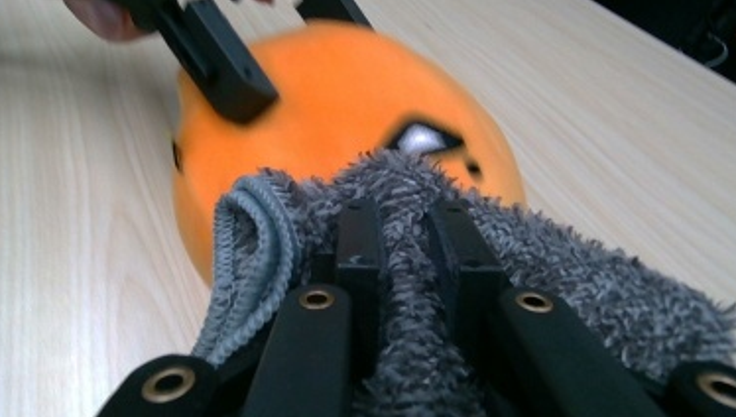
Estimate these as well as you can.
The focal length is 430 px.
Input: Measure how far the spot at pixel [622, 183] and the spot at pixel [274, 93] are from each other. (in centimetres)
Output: 25 centimetres
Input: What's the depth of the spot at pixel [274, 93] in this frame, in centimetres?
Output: 13 centimetres
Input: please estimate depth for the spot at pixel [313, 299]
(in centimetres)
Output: 7 centimetres
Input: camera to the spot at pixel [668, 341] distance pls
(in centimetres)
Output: 8 centimetres
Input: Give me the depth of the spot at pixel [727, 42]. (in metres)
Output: 1.43 metres
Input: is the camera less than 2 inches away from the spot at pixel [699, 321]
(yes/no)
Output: No
